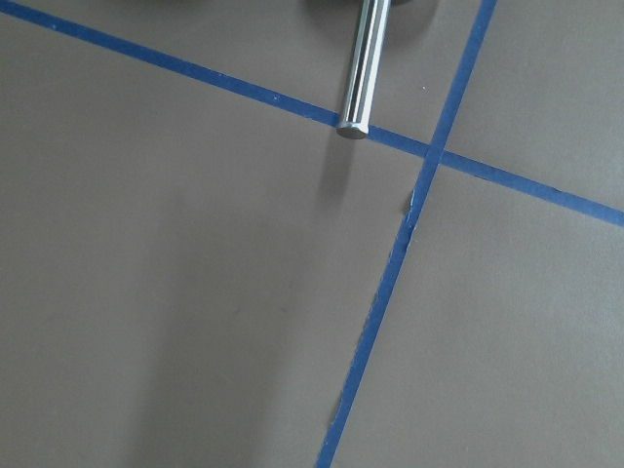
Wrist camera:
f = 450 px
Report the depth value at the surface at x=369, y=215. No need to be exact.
32cm
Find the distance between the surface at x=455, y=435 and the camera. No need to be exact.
31cm
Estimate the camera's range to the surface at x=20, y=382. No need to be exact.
32cm
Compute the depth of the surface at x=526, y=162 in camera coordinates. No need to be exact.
31cm
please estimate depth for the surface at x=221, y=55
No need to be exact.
32cm
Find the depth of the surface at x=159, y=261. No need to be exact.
32cm
